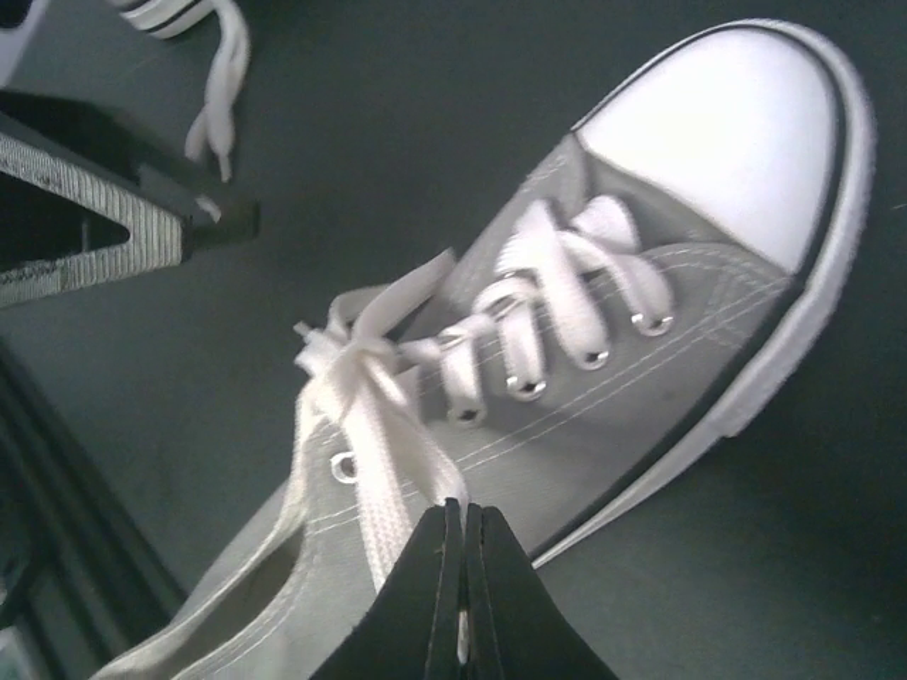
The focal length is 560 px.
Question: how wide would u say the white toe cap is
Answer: 55 mm

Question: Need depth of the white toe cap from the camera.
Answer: 132 mm

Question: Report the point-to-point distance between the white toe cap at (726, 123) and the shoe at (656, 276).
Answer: 43 mm

